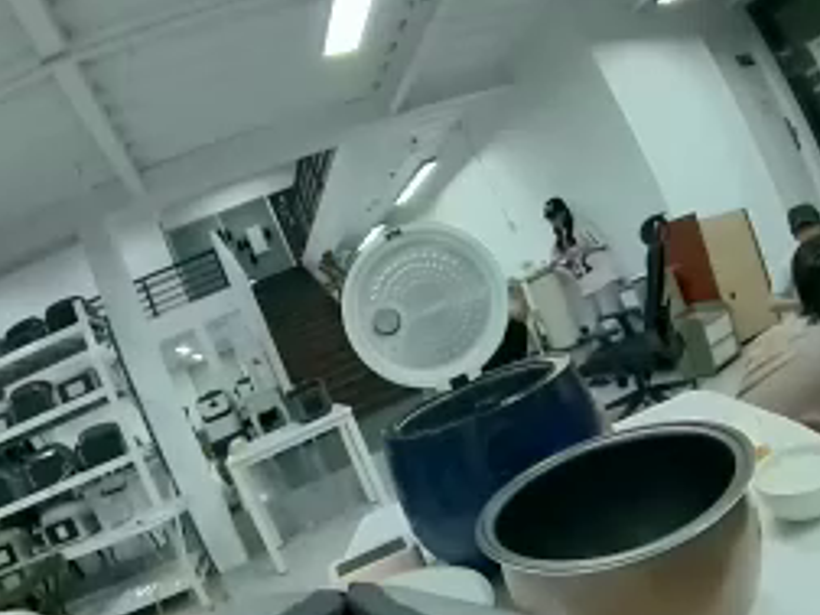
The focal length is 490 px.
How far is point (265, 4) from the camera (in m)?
2.24
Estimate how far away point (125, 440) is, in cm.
271.2
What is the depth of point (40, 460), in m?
2.73
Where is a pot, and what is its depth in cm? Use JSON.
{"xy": [476, 434], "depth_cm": 51.5}
